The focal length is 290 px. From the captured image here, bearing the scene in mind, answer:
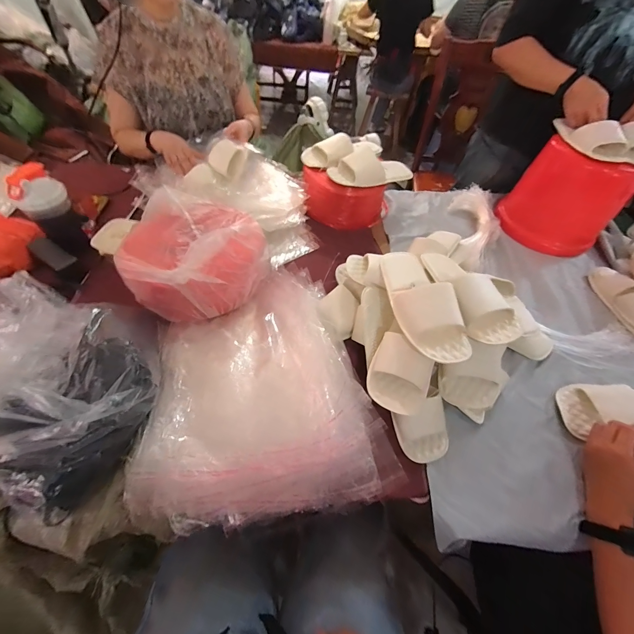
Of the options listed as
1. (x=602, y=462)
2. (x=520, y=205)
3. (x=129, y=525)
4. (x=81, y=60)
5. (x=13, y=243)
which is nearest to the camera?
(x=129, y=525)

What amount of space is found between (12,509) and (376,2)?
2597mm

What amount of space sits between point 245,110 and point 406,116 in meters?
1.737

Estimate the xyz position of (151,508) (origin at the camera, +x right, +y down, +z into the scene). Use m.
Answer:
(-0.241, 0.279, 0.426)

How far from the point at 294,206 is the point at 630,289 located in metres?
0.864

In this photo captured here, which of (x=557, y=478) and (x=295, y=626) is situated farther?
(x=557, y=478)

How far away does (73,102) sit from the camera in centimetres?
141.6

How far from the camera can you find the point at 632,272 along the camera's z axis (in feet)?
2.456

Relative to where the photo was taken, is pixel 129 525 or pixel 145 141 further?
pixel 145 141

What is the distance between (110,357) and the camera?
1.486ft

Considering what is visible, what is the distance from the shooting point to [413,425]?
523 millimetres

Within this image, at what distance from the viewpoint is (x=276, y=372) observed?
542 mm

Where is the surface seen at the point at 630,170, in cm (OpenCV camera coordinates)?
(73.8, -34.6, 69.0)

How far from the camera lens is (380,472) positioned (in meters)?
0.508

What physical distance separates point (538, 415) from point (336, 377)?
0.405m

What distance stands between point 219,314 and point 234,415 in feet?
0.761

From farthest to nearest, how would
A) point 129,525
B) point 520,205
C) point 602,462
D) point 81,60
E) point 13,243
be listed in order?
point 81,60, point 520,205, point 13,243, point 602,462, point 129,525

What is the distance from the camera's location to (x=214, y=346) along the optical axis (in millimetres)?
578

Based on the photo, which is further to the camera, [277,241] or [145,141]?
[145,141]

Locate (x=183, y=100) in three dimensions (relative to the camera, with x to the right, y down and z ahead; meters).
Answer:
(-0.406, -0.659, 0.889)

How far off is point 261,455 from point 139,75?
1073 millimetres

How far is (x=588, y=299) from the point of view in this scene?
0.740 m

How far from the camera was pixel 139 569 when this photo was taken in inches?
25.65
